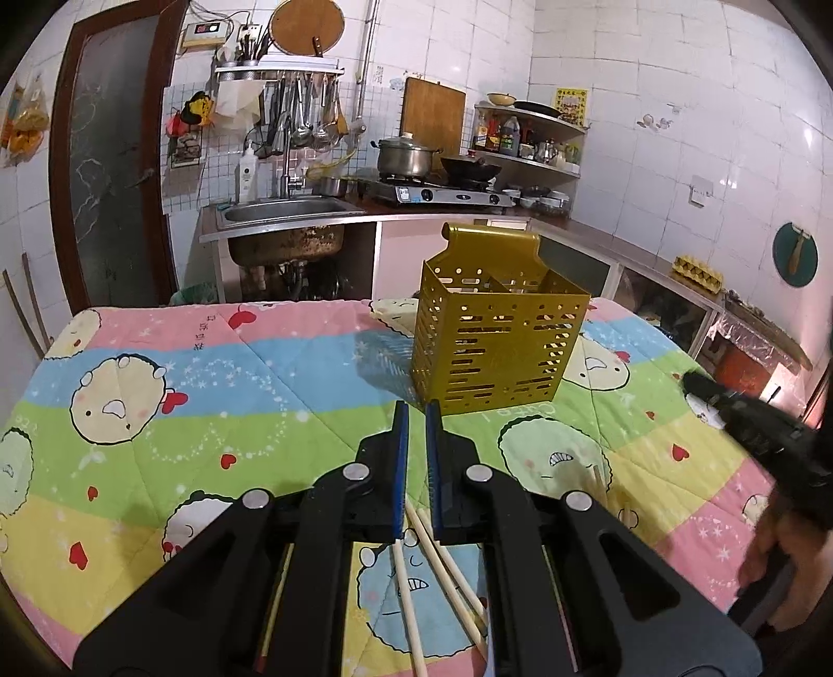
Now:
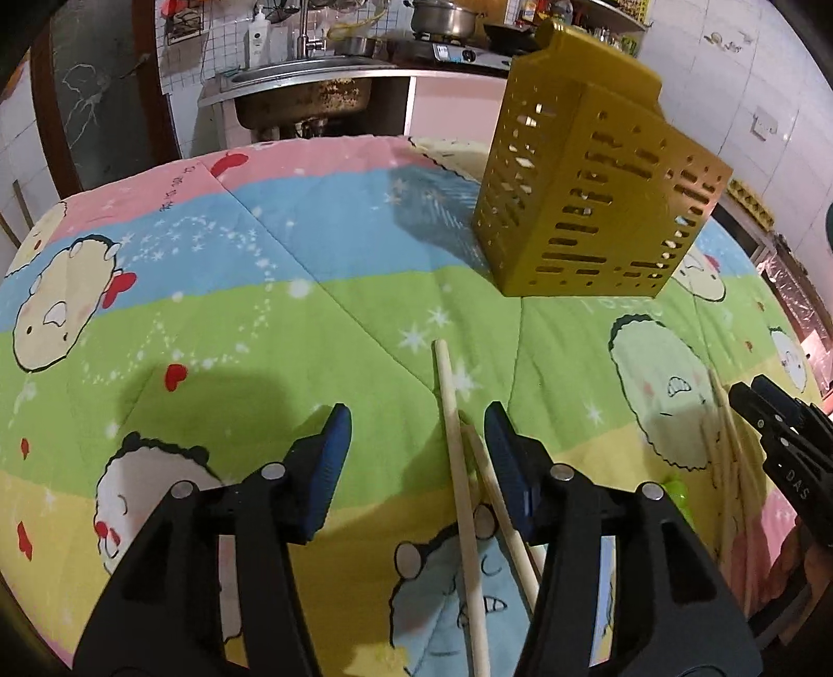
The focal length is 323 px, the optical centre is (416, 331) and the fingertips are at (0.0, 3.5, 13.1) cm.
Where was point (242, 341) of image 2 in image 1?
[270, 444]
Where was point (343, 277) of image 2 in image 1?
[329, 410]
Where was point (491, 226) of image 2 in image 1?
[418, 373]
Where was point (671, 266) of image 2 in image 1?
[555, 376]
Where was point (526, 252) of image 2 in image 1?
[435, 390]
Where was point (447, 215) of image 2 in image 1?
[393, 366]
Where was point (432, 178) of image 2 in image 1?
[384, 339]
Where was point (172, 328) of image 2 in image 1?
[222, 434]
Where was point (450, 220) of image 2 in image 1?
[395, 369]
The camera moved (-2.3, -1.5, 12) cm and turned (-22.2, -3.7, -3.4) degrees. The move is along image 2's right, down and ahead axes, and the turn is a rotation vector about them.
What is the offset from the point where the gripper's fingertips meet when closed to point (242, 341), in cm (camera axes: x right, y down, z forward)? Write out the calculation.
Same point in image 1: (270, 444)
Lens distortion: too large to triangulate
Estimated depth ≈ 14.0 cm
Right of the camera ≈ -8.4 cm
Down from the camera ≈ 0.5 cm
Offset = (right, down, depth) - fingertips = (-8.4, 0.5, 14.0) - (0.0, 3.5, 13.1) = (-8.4, -3.0, 0.9) cm
Would closing now pinch that exact spot? no
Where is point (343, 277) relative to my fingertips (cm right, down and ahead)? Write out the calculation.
Same point in image 1: (329, 410)
Lens distortion: small
With the camera's turn undone = (329, 410) rotated by (22.2, 3.7, 3.4) degrees = (352, 278)
Parallax in x = 352 - 343 = 9 px, too small to triangulate
Estimated depth ≈ 17.0 cm
Right of the camera ≈ -3.9 cm
Down from the camera ≈ -3.0 cm
Offset = (right, down, depth) - fingertips = (-3.9, -3.0, 17.0) - (0.0, 3.5, 13.1) = (-3.9, -6.5, 3.9) cm
Would closing now pinch that exact spot? no
